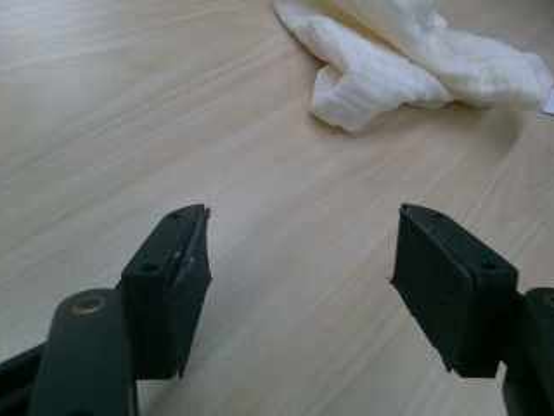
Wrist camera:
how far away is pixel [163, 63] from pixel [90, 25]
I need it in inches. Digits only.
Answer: 1.6
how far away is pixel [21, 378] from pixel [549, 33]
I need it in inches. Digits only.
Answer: 18.1
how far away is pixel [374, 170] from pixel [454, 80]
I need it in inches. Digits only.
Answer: 3.5
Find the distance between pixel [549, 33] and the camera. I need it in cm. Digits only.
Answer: 35.6
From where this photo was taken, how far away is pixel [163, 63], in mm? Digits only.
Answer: 186
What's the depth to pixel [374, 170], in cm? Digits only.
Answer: 19.4
